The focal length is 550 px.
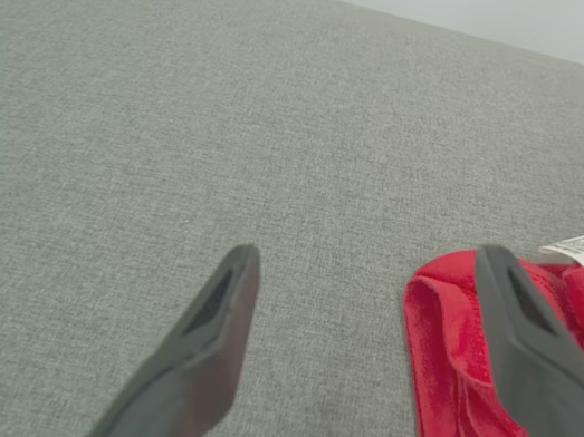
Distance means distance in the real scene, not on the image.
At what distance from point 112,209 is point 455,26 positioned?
51.7 cm

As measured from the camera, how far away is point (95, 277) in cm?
20.1

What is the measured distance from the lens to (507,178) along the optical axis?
0.260 metres

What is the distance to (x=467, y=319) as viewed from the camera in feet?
0.576

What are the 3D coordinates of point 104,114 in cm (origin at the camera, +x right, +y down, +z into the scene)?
(-8.7, -4.9, 26.4)

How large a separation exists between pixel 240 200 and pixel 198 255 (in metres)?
0.033

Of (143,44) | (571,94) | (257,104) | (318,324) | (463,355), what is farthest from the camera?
(571,94)

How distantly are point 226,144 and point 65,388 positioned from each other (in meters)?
0.124

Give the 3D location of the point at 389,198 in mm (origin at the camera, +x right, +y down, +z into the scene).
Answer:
(43, -9, 240)

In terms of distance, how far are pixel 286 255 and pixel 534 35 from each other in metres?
0.532

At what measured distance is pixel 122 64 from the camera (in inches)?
11.79

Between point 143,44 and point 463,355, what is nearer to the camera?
point 463,355

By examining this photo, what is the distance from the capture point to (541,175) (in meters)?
0.266

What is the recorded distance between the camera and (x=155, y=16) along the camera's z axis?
35.1 centimetres

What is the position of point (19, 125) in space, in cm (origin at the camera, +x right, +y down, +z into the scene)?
(-12.1, -4.2, 25.5)

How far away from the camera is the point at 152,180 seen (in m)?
0.236

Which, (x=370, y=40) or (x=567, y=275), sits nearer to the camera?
(x=567, y=275)

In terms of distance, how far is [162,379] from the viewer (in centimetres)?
7.7

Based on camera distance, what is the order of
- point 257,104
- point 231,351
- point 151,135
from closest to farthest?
1. point 231,351
2. point 151,135
3. point 257,104

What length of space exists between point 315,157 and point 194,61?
0.337ft

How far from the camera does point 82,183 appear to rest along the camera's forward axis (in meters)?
0.231

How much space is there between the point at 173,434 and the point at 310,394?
0.114 metres

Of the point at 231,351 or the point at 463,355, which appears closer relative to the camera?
the point at 231,351
